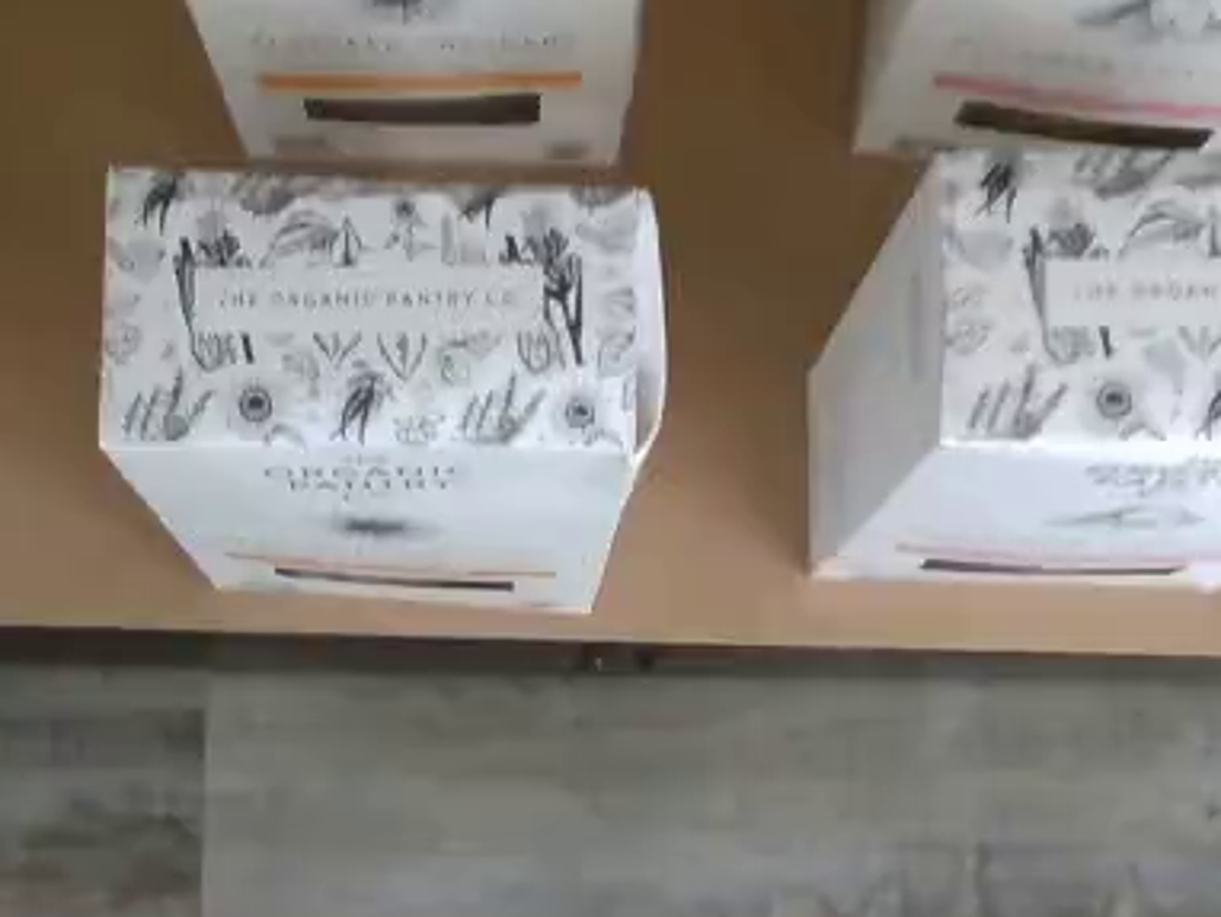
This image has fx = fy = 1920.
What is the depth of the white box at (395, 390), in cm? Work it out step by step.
Actual span ~ 12.2 cm
Edges: (104, 377), (659, 402)
Span in the image = sqrt((659 - 104)**2 + (402 - 377)**2) = 556 px
Depth = focal length * actual span / span in the image = 1920 * 12.2 / 556 = 42.1 cm
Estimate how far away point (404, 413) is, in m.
0.42
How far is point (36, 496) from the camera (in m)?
0.62
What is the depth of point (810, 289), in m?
0.60
